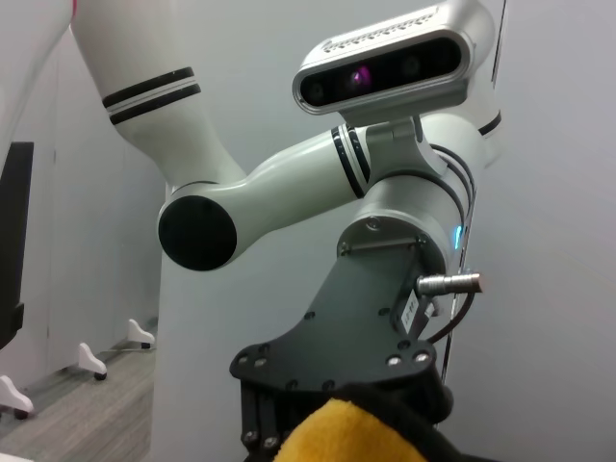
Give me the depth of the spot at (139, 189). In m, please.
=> Roughly 2.364 m.
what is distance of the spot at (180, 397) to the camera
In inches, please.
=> Depth: 31.9 in.
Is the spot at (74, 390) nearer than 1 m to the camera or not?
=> no
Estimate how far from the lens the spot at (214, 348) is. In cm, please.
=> 79.0 cm or so.
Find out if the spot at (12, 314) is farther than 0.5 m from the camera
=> yes
